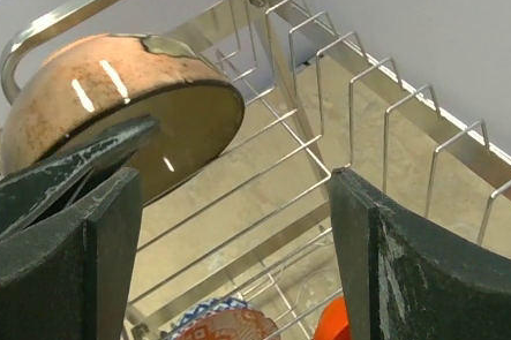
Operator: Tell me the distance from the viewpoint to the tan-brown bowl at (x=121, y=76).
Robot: approx. 20.6 centimeters
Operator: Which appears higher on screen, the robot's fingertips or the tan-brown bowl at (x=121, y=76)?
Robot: the tan-brown bowl at (x=121, y=76)
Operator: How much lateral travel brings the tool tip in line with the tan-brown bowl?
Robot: left by 4.7 centimeters
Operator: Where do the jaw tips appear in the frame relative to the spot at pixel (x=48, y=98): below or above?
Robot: below
